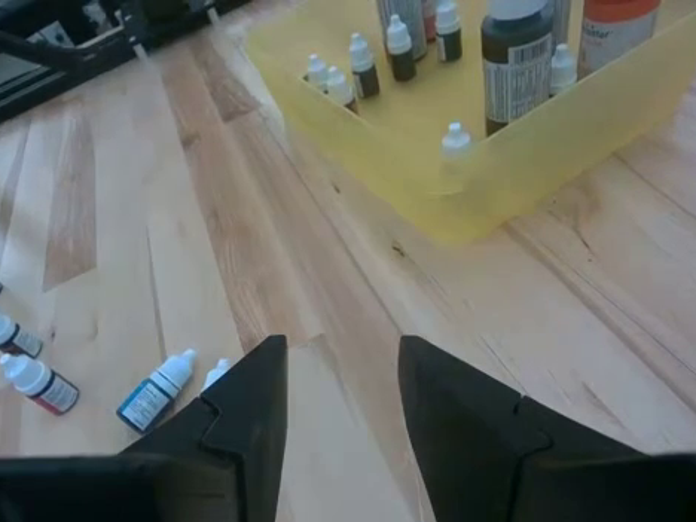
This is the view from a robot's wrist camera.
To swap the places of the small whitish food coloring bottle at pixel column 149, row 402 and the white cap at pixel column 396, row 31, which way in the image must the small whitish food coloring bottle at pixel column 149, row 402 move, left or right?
Right.
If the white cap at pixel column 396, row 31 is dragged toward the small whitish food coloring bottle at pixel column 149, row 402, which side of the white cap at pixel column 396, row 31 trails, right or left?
Right.
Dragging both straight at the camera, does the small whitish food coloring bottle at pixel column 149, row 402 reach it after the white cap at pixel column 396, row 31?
No.
